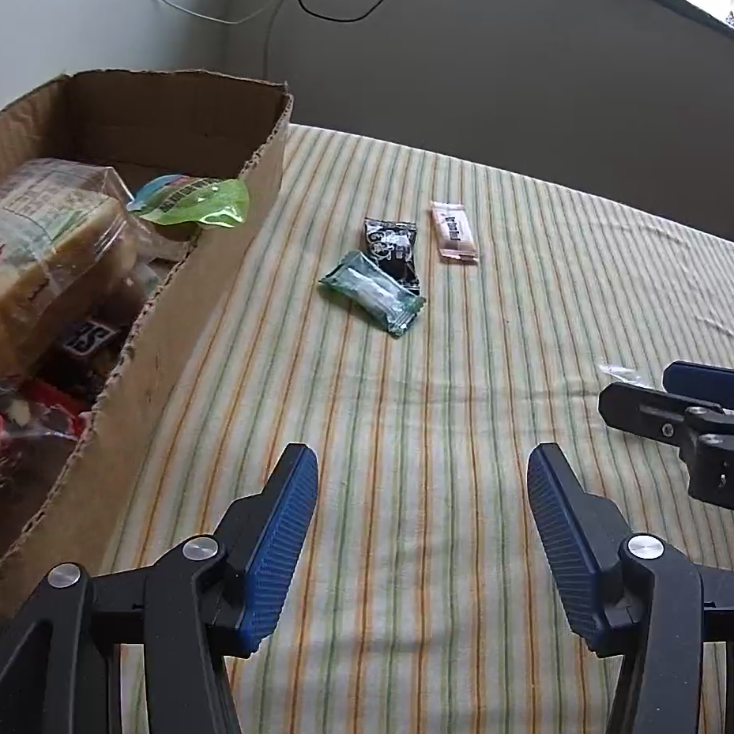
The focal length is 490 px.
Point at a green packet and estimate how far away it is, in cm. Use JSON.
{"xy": [355, 276], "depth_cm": 22.5}
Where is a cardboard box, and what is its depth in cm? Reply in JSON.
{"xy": [184, 122], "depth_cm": 23.9}
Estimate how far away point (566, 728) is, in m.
0.115
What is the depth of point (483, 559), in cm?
15.4
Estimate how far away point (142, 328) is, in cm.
11.2
